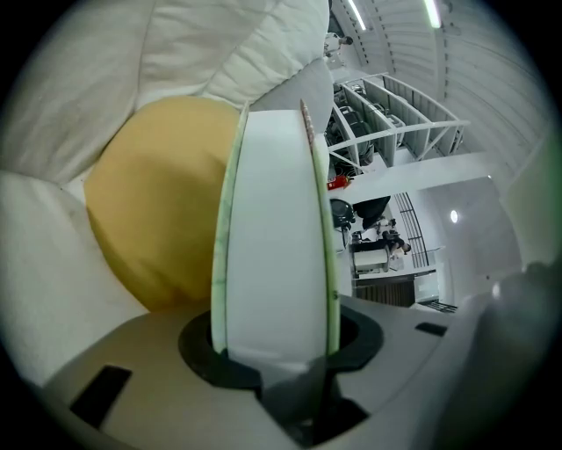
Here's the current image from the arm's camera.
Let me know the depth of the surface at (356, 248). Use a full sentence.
The distance from the camera to the surface at (356, 248) is 2.82 metres.
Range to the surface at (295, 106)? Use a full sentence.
The range from the camera to the surface at (295, 106) is 0.28 metres.
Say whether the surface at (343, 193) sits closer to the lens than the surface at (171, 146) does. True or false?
false
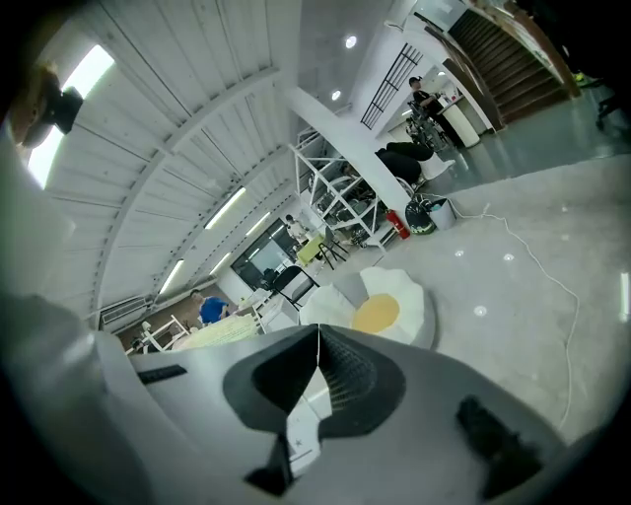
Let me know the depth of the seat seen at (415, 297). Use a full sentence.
The distance from the camera to the seat seen at (415, 297) is 0.81 metres.
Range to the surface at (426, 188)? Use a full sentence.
The range from the camera to the surface at (426, 188) is 1.96 metres.
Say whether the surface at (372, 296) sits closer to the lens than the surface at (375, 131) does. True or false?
true
